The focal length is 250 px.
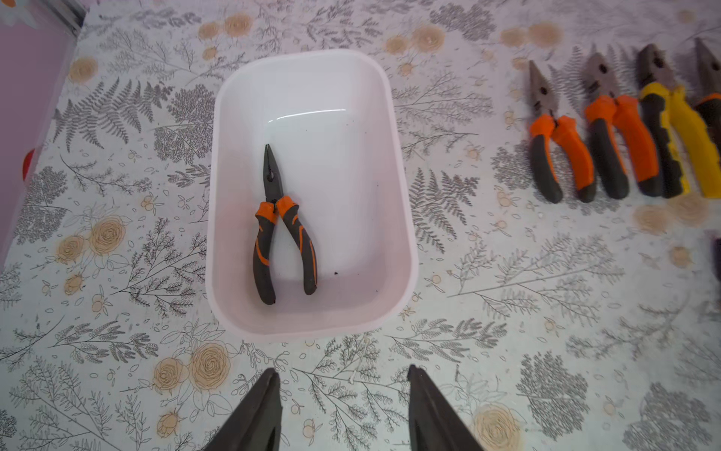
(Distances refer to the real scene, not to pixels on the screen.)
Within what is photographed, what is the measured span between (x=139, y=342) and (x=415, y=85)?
38.4cm

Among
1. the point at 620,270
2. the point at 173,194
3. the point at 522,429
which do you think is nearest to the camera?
the point at 522,429

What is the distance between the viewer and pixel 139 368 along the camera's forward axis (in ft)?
0.77

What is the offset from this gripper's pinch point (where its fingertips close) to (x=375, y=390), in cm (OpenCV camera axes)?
(2.0, 7.6, 12.2)

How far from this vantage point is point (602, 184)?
251 mm

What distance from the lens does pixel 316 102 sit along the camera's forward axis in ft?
0.93

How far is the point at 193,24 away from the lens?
1.141 ft

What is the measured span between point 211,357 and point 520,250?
304 mm

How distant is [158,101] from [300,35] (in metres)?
0.20

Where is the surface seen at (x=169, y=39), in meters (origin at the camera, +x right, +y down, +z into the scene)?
(-0.248, -0.248, 0.343)

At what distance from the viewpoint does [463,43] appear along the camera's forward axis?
0.31 metres

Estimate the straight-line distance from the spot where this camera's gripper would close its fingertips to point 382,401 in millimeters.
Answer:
148

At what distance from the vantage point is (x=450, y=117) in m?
0.28

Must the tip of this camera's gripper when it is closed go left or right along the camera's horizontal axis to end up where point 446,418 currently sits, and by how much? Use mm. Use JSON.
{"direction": "right", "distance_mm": 25}

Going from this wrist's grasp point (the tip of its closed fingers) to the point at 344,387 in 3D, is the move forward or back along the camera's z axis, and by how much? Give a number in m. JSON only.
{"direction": "forward", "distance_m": 0.124}

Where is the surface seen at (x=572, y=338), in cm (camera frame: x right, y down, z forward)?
(19.1, 8.4, 21.8)

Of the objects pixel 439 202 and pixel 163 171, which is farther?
pixel 163 171

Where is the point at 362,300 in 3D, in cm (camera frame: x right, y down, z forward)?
(0.9, 5.8, 23.6)

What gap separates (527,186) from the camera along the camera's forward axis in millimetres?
255

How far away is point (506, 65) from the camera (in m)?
0.30

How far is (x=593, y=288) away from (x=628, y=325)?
37 mm

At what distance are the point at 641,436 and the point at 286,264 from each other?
32.1 cm

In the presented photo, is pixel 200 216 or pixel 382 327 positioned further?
pixel 200 216

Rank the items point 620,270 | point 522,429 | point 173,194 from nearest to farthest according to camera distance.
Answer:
point 522,429 < point 620,270 < point 173,194

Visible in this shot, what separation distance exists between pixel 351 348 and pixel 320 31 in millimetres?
363

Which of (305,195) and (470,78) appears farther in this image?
(470,78)

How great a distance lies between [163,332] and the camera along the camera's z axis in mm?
242
